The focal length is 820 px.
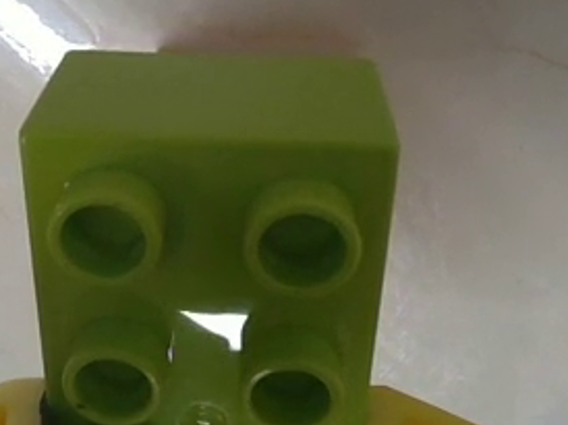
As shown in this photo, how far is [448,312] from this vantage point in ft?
0.47

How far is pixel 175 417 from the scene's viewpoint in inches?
3.30

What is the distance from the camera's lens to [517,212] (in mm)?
133

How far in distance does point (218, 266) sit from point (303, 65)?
2.4 centimetres

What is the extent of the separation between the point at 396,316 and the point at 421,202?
2.3 cm

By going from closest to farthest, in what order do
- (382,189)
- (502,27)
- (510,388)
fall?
(382,189) → (502,27) → (510,388)

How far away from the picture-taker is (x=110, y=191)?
0.226ft

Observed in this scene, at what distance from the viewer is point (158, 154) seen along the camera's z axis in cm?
7.1

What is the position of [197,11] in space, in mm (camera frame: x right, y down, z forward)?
(-13, -30, 119)

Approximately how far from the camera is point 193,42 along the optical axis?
0.12 metres

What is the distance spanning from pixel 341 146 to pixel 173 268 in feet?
0.06

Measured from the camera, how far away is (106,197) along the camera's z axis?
69mm

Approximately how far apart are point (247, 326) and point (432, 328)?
0.244 feet

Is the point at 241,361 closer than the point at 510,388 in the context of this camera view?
Yes

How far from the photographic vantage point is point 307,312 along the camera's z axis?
7.9cm

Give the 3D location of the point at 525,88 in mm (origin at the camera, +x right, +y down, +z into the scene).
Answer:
(35, -18, 122)

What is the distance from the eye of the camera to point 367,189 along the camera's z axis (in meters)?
0.07

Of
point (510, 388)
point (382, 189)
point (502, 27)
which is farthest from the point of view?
point (510, 388)

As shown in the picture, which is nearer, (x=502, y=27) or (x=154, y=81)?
(x=154, y=81)

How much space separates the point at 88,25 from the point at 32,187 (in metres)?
0.06

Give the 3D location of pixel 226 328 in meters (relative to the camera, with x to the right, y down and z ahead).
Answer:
(-0.006, 0.011, 0.079)

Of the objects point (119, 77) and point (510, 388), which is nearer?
point (119, 77)
